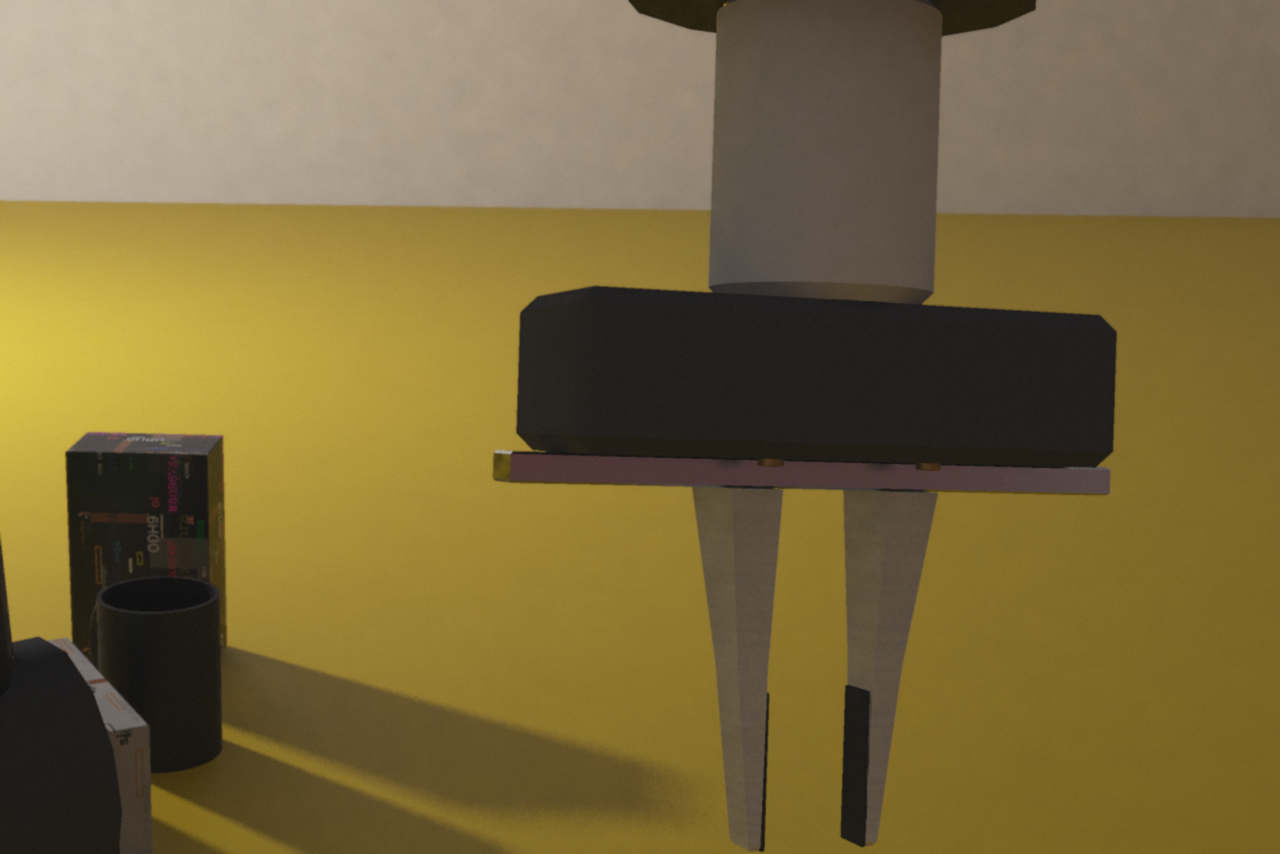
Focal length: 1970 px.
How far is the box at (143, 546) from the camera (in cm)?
141.1
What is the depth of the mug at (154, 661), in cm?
134.4
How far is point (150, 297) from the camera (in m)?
3.04
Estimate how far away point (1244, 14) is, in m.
4.44
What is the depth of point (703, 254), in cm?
368.2
